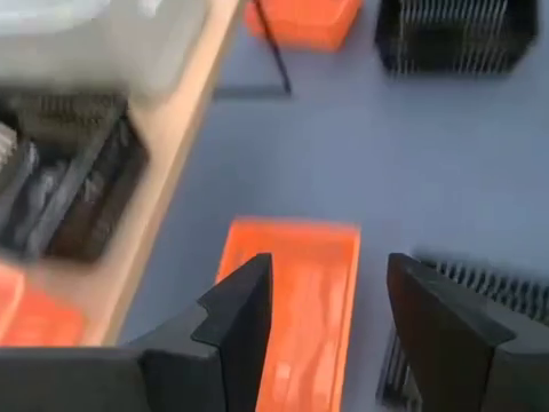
I'm trying to figure out if the spot at (23, 187) or the spot at (309, 188) is closer to the camera. Which?
[a] the spot at (309, 188)
[b] the spot at (23, 187)
[b] the spot at (23, 187)
What's the depth of the spot at (216, 49) in this frame?
[a] 42 in
[b] 28 in
[c] 18 in
[d] 12 in
[d] 12 in
Please tell me the depth of the spot at (470, 33) as seen from the camera.
[a] 24 in
[b] 10 in
[c] 15 in
[d] 36 in
[c] 15 in
